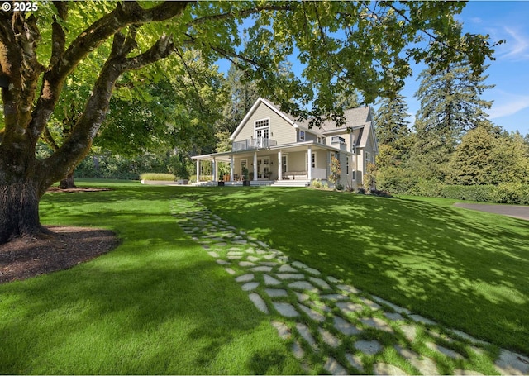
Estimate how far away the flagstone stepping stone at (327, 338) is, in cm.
243.6
